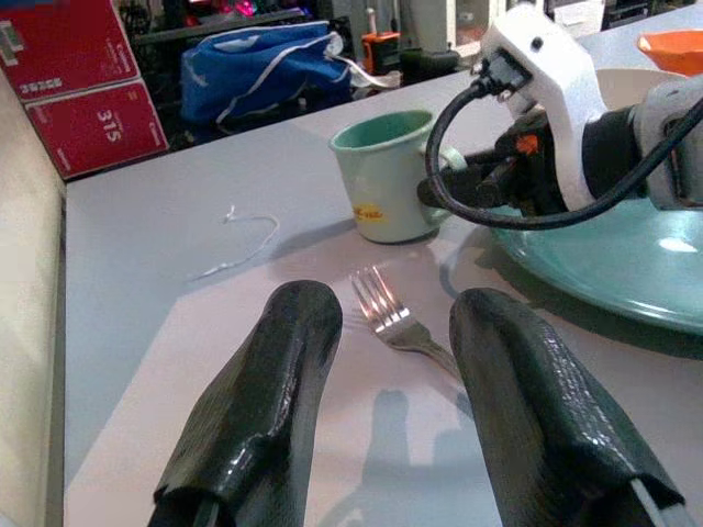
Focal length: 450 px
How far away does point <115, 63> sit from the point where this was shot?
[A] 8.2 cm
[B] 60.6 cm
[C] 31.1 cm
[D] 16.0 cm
[B] 60.6 cm

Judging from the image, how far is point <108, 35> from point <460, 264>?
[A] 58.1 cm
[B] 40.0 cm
[A] 58.1 cm

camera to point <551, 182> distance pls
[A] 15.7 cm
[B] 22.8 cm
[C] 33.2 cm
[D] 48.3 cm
[B] 22.8 cm

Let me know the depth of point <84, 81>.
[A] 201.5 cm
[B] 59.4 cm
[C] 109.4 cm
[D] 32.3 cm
[B] 59.4 cm

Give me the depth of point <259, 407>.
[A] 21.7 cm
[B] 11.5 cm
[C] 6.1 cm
[C] 6.1 cm

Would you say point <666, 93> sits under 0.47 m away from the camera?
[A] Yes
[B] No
[A] Yes

